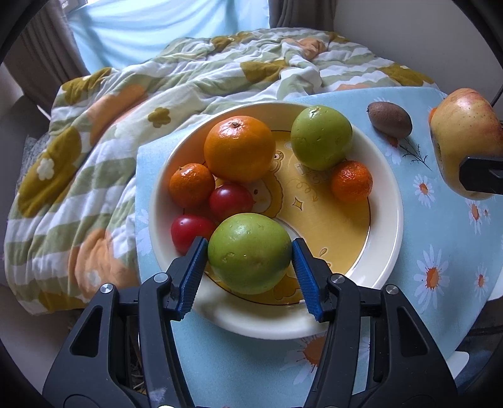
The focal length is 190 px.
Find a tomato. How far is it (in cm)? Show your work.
Pixel: (231, 199)
Edges: (209, 206), (251, 193)
Apparent size = sqrt((251 - 209)^2 + (206 - 193)^2) = 44 px
Actual size ≈ 3.2 cm
Distance = focal length * actual size / apparent size = 190 * 3.2 / 44 = 13.8 cm
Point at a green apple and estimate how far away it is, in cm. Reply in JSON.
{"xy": [248, 248], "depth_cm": 9.4}
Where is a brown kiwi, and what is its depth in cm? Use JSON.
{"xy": [388, 118], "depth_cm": 17.3}
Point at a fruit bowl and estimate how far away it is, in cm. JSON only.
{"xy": [358, 238], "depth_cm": 13.6}
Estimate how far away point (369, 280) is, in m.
0.101
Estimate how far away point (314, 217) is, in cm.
15.0
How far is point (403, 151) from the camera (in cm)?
18.1
